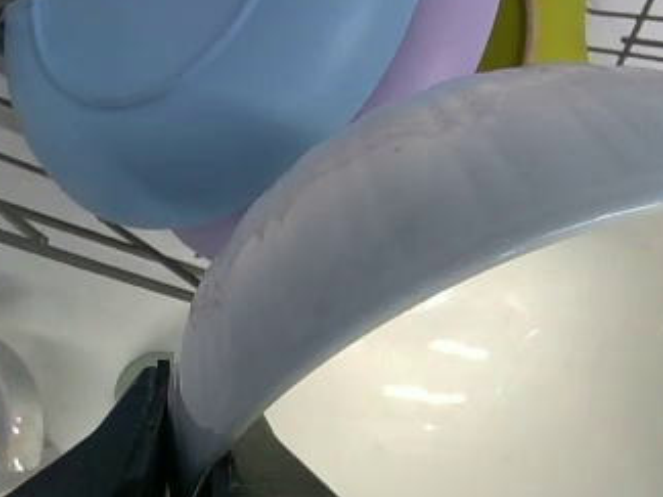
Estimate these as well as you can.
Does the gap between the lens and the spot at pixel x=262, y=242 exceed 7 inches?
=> No
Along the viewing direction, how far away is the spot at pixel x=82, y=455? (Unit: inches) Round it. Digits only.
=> 4
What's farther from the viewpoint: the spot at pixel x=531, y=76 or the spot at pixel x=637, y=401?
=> spot at pixel x=637, y=401
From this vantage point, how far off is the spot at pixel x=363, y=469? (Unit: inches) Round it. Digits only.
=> 7
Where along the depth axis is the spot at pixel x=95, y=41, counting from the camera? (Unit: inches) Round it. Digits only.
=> 12
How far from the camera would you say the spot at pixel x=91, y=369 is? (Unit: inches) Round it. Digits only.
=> 20
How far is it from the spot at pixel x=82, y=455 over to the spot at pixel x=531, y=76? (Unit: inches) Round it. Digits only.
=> 3
